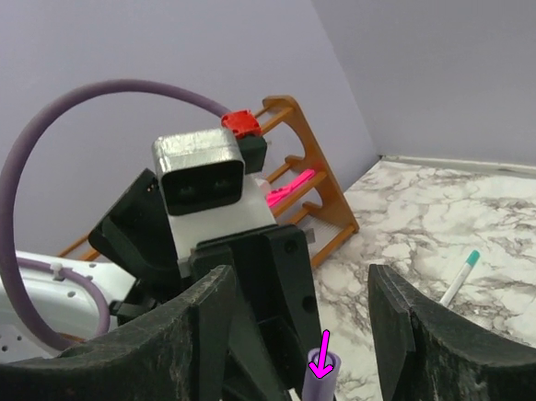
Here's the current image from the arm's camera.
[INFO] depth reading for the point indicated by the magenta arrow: 6 inches
